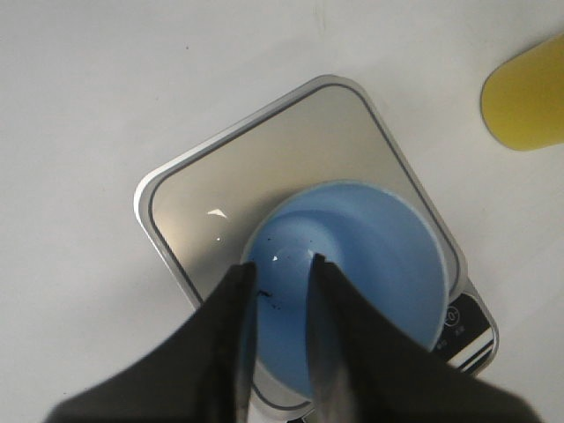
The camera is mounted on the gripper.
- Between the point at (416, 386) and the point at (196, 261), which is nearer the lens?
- the point at (416, 386)
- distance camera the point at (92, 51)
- about 25.5 cm
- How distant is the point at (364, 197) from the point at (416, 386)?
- about 10.2 cm
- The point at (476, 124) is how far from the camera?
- about 30.0 cm
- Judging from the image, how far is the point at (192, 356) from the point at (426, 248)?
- about 11.2 cm
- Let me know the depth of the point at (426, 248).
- about 16.1 cm
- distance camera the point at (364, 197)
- about 16.1 cm
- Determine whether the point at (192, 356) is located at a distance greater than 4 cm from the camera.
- yes
